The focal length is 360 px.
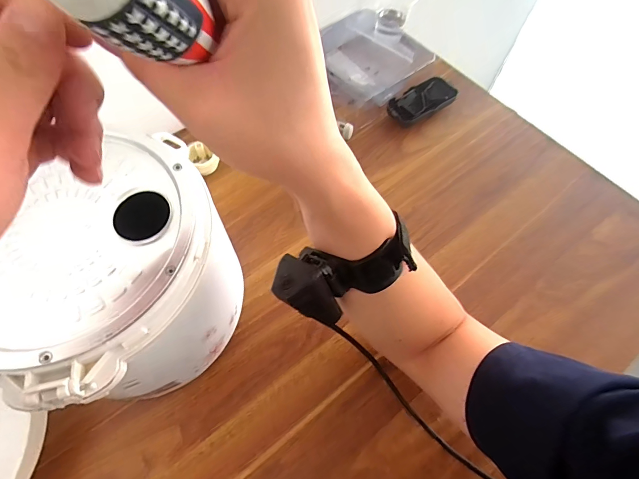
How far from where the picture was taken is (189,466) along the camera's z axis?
0.349 m

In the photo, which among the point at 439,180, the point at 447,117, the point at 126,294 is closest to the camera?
the point at 126,294

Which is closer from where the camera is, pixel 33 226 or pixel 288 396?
pixel 33 226

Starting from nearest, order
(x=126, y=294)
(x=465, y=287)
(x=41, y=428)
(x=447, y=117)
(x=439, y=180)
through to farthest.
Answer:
1. (x=126, y=294)
2. (x=41, y=428)
3. (x=465, y=287)
4. (x=439, y=180)
5. (x=447, y=117)

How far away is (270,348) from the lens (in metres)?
0.399

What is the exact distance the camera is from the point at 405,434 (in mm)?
366

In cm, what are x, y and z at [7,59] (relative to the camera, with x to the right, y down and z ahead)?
(-11.1, -6.4, 12.4)

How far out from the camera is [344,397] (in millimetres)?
378

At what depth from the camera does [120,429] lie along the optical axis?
35.8 cm

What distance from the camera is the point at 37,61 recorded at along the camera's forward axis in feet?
0.431

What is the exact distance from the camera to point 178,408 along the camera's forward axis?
369mm

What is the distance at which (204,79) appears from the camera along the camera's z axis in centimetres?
14.9

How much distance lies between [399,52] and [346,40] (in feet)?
0.352

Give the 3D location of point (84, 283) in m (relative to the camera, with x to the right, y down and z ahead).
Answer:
(-0.158, 0.029, 0.236)

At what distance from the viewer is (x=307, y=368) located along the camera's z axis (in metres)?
0.388

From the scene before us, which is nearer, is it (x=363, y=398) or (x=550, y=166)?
(x=363, y=398)

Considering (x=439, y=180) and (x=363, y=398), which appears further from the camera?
(x=439, y=180)

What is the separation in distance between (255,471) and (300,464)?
0.143ft

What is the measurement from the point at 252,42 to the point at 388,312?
210mm

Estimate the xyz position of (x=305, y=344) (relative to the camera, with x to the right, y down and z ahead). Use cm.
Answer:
(-1.6, 11.8, 40.1)

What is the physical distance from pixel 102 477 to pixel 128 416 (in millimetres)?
54

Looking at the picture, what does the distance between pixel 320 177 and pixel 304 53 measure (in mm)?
59

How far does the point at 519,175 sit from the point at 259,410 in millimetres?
480
